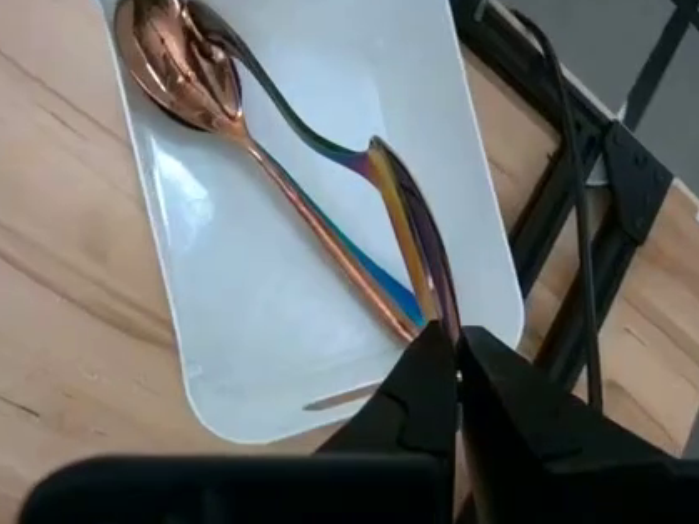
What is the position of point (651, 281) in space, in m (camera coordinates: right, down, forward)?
(0.213, 0.014, 0.361)

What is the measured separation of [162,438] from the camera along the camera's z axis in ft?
0.852

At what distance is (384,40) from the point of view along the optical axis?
0.280 m

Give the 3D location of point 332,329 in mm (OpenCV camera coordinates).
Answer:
(-8, 35, 287)

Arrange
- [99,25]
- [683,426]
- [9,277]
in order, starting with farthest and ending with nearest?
[683,426], [99,25], [9,277]

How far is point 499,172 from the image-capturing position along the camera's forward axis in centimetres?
33.1

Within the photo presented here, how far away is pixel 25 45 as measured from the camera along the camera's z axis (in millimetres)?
260

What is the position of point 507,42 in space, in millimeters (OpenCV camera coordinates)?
(97, -134, 319)

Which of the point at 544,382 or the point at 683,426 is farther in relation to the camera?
the point at 683,426

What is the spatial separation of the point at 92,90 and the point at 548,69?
10.06 inches

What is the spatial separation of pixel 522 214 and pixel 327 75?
0.477 feet

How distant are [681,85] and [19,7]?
184.1 centimetres

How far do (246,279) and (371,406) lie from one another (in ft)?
0.699

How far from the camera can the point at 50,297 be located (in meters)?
0.253

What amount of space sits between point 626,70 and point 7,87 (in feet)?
5.490

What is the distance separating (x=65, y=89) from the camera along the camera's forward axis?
0.863 feet

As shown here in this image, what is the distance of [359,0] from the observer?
26.5 cm

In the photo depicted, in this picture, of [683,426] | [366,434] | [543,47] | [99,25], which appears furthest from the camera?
[683,426]

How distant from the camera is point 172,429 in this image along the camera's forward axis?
0.261 metres

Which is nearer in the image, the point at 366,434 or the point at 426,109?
the point at 366,434

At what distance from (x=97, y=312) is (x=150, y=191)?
6.1cm

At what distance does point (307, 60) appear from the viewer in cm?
29.6

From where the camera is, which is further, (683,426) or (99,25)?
(683,426)
